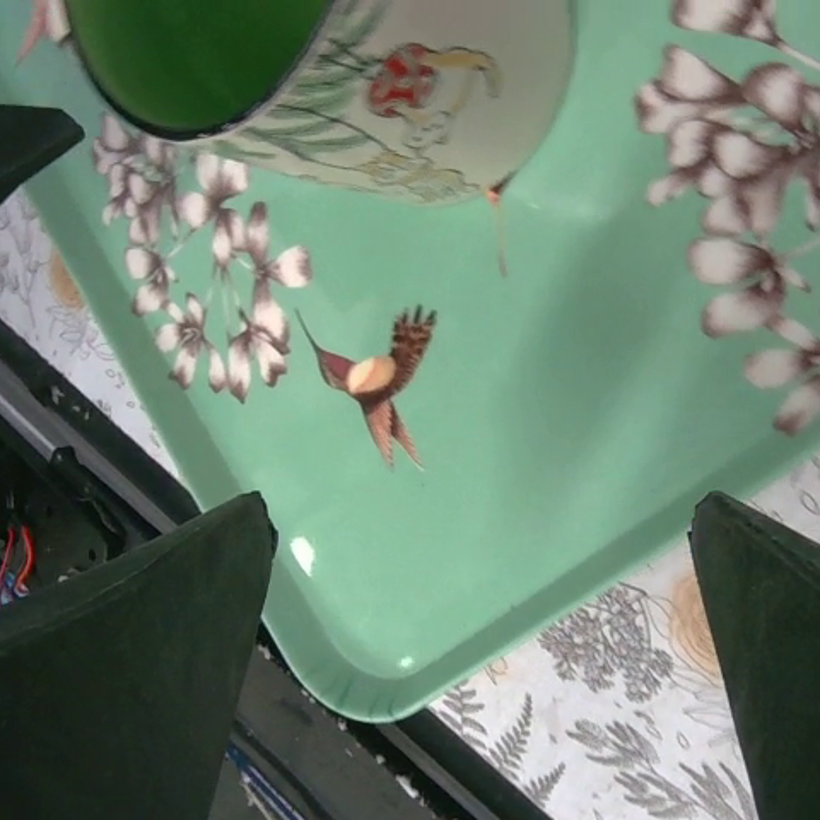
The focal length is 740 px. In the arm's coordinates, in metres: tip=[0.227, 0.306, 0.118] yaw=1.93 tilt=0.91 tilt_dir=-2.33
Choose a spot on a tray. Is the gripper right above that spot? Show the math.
Tray: pixel (573, 393)
Where the gripper would land: (642, 449)
Gap right in the picture ≈ -0.024 m
Gap up in the picture ≈ 0.018 m
Picture right, in the arm's axes = (cos(yaw), sin(yaw)) = (cos(1.93), sin(1.93)) = (-0.352, 0.936)
Picture up, in the arm's axes = (-sin(yaw), cos(yaw)) = (-0.936, -0.352)
Move = gap right × picture right + gap up × picture up = -0.024 × (-0.352, 0.936) + 0.018 × (-0.936, -0.352) = (-0.008, -0.029) m
Goal = tip + move = (0.227, 0.306) + (-0.008, -0.029) = (0.219, 0.277) m
Length of the move = √((-0.008)² + (-0.029)²) = 0.030 m
Lined up (within 0.02 m)? 0.030 ≥ 0.02, so no
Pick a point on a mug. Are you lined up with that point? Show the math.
Mug: pixel (333, 69)
Where the gripper would land: (642, 449)
Gap right in the picture ≈ -0.040 m
Gap up in the picture ≈ 0.095 m
Picture right, in the arm's axes = (cos(yaw), sin(yaw)) = (cos(1.93), sin(1.93)) = (-0.352, 0.936)
Picture up, in the arm's axes = (-sin(yaw), cos(yaw)) = (-0.936, -0.352)
Move = gap right × picture right + gap up × picture up = -0.040 × (-0.352, 0.936) + 0.095 × (-0.936, -0.352) = (-0.075, -0.071) m
Goal = tip + move = (0.227, 0.306) + (-0.075, -0.071) = (0.152, 0.235) m
Length of the move = √((-0.075)² + (-0.071)²) = 0.103 m
Lined up (within 0.02 m)? 0.103 ≥ 0.02, so no
